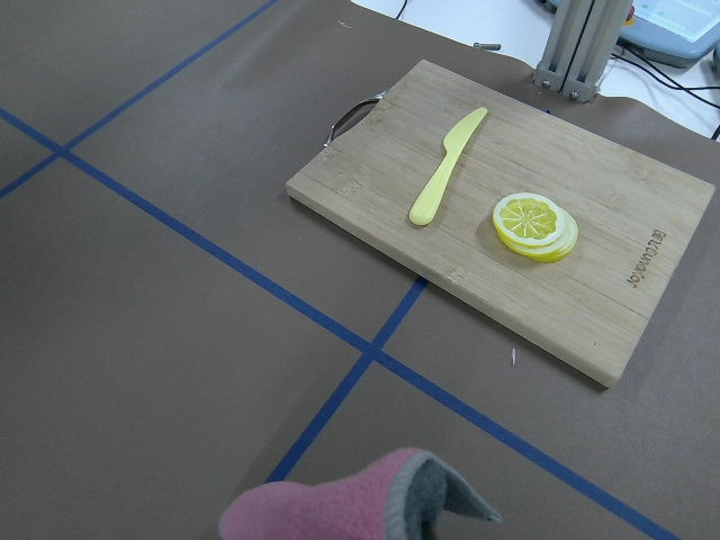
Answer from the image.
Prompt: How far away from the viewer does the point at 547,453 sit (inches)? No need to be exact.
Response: 14in or so.

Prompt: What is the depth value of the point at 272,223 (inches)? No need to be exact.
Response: It's about 19in away.

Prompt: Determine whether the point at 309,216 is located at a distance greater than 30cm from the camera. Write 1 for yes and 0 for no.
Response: 1

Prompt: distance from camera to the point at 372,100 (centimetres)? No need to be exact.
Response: Around 57cm.

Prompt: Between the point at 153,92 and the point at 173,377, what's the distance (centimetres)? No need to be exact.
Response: Straight line: 36cm.

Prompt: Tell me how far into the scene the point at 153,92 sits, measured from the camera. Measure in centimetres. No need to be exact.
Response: I'd say 59cm.

